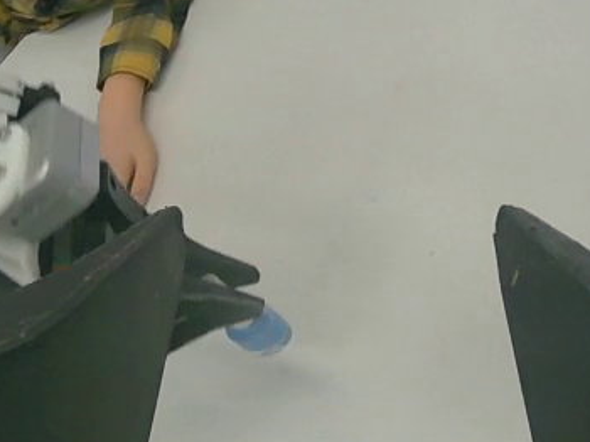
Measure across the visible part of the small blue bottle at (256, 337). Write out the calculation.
Real size: about 3.1 cm
Endpoints: (241, 347), (285, 322)
Size in pixels = sqrt((285 - 241)^2 + (347 - 322)^2) = 51 px
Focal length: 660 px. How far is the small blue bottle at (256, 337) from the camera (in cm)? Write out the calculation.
Depth = focal length * real size / size in pixels = 660 * 3.1 / 51 = 40.1 cm
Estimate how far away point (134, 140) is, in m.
0.70
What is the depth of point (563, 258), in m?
0.11
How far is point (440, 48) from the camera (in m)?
0.69
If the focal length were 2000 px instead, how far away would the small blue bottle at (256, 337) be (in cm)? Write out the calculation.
Depth = focal length * real size / size in pixels = 2000 * 3.1 / 51 = 121.6 cm
